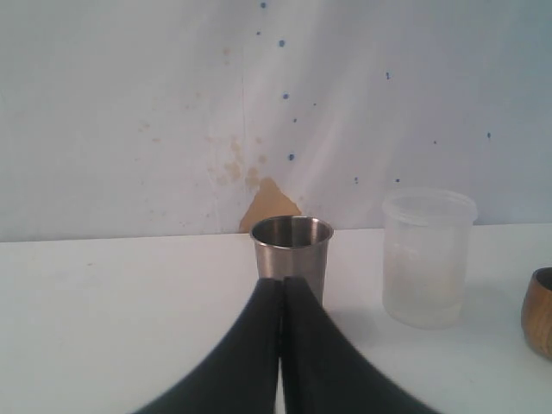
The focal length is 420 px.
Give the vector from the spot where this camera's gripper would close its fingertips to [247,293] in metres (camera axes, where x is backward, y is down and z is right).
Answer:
(-0.426, 0.103, -0.036)

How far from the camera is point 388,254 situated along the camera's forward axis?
18.89 inches

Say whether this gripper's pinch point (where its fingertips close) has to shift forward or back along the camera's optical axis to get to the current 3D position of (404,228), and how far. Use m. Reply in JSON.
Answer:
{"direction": "forward", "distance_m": 0.328}

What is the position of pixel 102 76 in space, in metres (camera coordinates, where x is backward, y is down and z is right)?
(-0.661, -0.173, -0.266)

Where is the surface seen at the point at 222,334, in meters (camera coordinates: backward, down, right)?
(-0.464, 0.159, -0.056)

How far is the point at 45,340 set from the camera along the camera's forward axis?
458 millimetres

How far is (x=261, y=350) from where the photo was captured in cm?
7.9

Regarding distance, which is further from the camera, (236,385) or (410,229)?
(410,229)

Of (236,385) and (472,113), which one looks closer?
(236,385)

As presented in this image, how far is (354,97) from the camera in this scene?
68.3 cm

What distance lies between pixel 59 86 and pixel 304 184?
418 millimetres

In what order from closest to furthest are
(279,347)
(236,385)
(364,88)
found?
(236,385)
(279,347)
(364,88)

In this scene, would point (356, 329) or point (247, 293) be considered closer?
point (356, 329)

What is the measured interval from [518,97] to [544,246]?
240mm

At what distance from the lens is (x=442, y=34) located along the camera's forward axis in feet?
2.160

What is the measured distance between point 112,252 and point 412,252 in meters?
0.462

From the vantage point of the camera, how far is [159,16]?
0.639 m

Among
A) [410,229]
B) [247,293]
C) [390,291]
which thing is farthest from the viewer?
[247,293]

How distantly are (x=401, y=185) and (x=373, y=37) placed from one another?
0.247 metres

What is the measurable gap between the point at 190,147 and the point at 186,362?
1.215ft

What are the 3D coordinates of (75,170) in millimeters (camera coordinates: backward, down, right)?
(-705, -30, -328)

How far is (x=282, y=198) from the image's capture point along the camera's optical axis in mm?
731

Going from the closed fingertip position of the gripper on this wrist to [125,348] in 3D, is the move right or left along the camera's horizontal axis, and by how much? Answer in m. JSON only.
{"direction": "left", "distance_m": 0.156}

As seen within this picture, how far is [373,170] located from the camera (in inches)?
28.41

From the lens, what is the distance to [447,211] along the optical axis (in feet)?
1.507

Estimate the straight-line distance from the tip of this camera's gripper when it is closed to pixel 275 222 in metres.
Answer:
0.365

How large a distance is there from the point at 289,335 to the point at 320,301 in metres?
0.380
